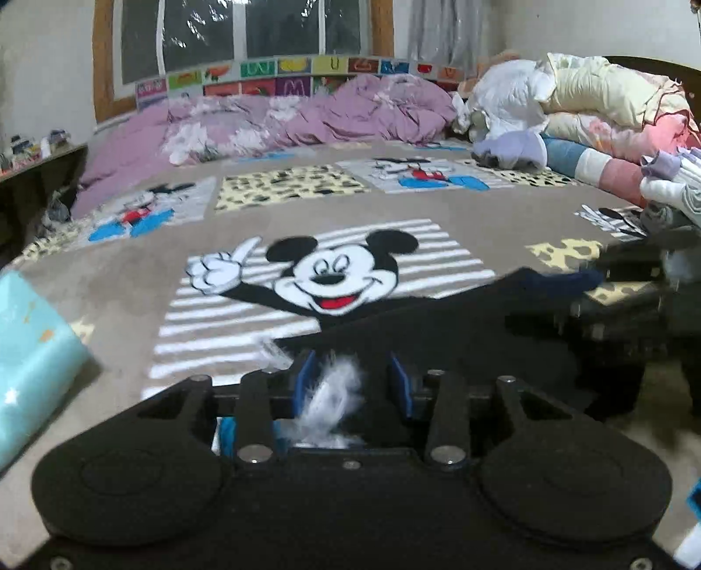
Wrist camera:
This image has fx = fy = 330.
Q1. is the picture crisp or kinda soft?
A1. kinda soft and grainy

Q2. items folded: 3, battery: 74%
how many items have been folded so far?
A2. 3 items

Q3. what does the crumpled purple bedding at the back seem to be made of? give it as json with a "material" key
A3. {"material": "fabric"}

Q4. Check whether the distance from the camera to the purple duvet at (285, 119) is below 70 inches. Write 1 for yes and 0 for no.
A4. 1

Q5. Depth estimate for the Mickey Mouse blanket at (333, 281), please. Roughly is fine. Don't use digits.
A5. Eleven inches.

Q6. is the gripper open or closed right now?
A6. it looks open, with a gap between the two fingers.

